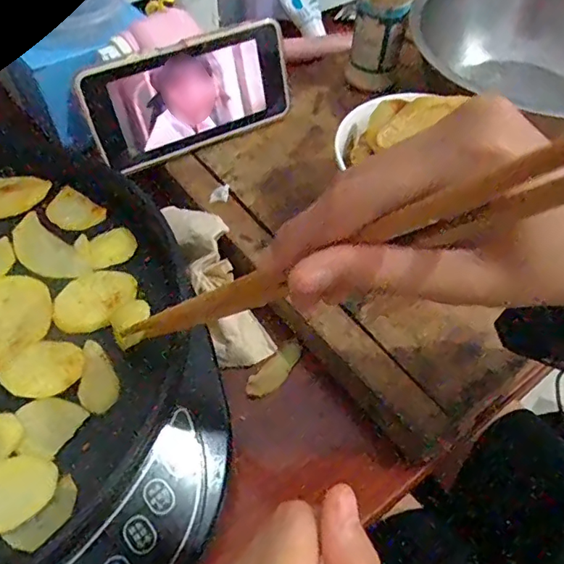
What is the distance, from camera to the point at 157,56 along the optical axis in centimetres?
37.3

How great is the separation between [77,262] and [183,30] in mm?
210

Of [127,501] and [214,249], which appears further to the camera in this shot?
[214,249]

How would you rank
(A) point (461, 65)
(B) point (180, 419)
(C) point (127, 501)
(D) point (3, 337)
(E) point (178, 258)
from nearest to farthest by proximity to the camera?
(C) point (127, 501) < (B) point (180, 419) < (D) point (3, 337) < (E) point (178, 258) < (A) point (461, 65)

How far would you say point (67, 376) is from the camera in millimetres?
289

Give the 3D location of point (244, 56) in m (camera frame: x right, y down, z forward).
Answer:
(-0.030, -0.180, 0.407)

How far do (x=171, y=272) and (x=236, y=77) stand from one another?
0.584 ft

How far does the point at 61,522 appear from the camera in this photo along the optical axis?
24.9 centimetres

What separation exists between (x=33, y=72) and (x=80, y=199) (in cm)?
11.7

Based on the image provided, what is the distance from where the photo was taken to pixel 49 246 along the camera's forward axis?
0.347 m

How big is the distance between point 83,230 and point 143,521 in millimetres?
204

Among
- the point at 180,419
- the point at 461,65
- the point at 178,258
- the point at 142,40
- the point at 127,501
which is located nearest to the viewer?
the point at 127,501

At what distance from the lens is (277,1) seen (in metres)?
0.557

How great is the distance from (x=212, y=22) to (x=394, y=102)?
27.8 centimetres

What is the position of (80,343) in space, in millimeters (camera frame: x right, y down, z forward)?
(-120, 36, 303)

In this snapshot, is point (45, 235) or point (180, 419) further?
point (45, 235)

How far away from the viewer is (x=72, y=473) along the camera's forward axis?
0.866ft

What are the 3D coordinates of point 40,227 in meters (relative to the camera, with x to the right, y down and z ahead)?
(-0.169, -0.038, 0.357)

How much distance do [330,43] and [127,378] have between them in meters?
0.437

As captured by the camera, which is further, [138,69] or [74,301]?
[138,69]

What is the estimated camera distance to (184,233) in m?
0.356

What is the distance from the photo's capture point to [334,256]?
162mm

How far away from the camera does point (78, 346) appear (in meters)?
0.302
